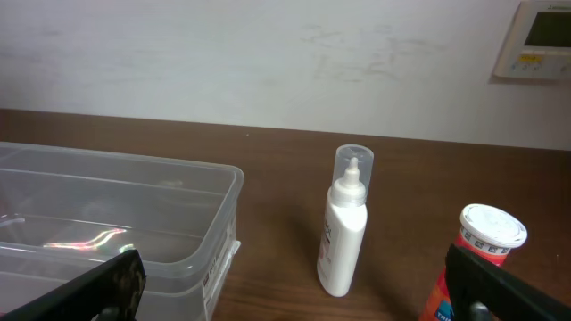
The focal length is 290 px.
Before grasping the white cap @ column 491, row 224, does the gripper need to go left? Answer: No.
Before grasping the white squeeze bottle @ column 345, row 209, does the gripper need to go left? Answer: No.
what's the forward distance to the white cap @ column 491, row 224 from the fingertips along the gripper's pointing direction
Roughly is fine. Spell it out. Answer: Seven centimetres.
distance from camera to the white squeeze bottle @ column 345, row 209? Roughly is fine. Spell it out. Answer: Twenty-four centimetres.
